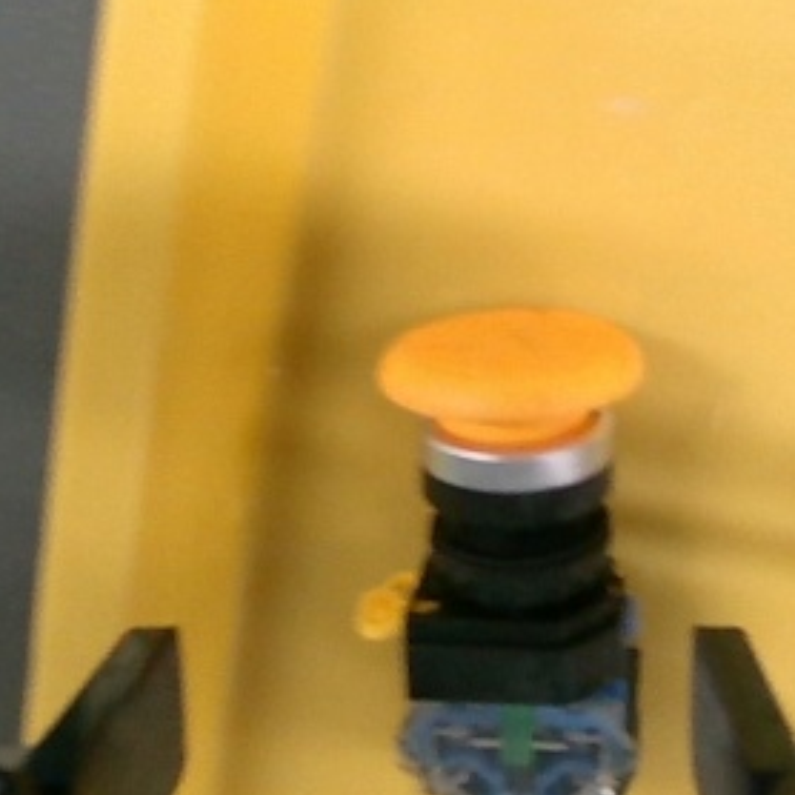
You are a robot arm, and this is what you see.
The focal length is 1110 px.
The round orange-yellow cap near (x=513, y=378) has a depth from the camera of 6.1 in.
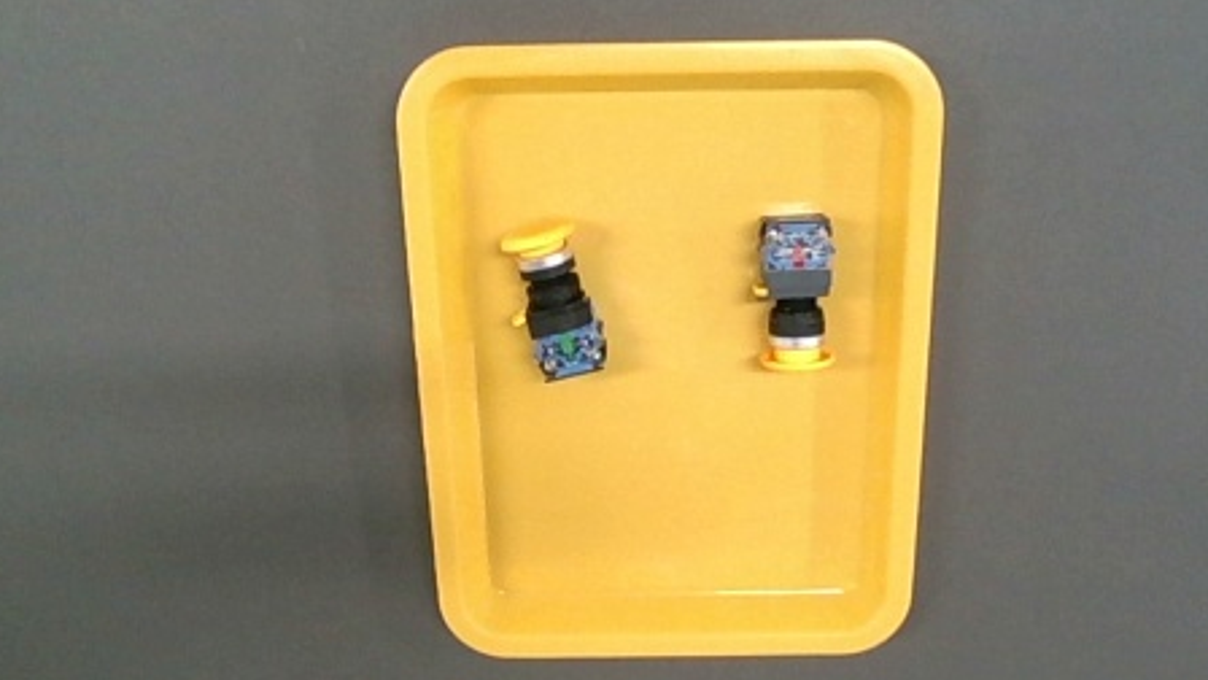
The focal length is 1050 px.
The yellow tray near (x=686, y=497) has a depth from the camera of 23.4 in.
